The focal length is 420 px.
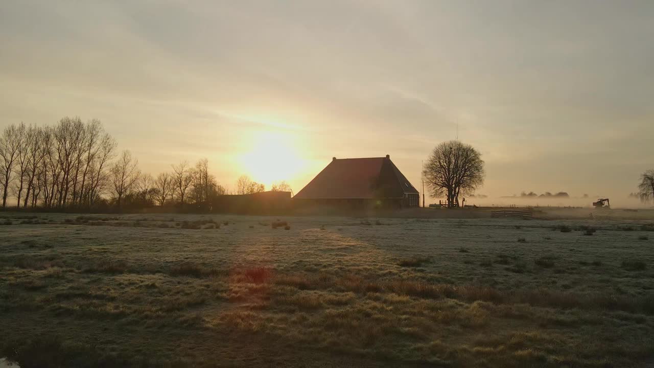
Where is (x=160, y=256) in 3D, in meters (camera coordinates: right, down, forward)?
(-7.45, 3.24, 18.64)

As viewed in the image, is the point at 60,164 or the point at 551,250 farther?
the point at 60,164

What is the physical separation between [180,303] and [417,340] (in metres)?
6.35

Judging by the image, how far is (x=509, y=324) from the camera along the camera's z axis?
9500 millimetres

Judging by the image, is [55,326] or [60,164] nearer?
[55,326]

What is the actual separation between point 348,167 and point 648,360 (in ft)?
230

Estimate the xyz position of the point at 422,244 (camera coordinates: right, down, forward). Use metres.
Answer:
(5.44, 3.43, 23.78)

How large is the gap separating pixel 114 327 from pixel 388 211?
5724cm

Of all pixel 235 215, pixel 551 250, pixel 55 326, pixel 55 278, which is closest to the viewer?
pixel 55 326

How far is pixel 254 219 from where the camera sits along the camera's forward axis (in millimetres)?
52875

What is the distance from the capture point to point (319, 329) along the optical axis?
9.09 metres

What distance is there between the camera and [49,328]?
968 cm

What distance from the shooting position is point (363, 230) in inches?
1340

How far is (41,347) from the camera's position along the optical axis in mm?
8508

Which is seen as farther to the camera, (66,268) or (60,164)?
(60,164)

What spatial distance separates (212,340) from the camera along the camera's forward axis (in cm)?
877

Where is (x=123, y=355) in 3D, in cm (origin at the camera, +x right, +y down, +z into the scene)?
(-396, 333, 809)

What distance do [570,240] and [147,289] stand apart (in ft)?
78.7

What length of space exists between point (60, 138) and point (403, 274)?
7251 cm

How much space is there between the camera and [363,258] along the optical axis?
1838cm

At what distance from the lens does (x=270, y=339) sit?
28.7 feet

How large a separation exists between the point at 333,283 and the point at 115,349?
22.0ft

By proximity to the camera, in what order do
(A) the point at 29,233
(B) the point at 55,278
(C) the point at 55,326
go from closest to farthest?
(C) the point at 55,326 < (B) the point at 55,278 < (A) the point at 29,233
